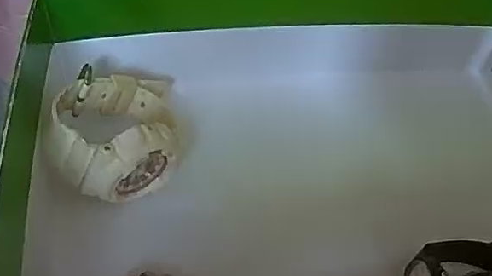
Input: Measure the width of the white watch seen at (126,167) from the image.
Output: My estimate is 2.3 in.
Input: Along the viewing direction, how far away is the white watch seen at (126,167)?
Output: Roughly 8.6 in from the viewpoint.
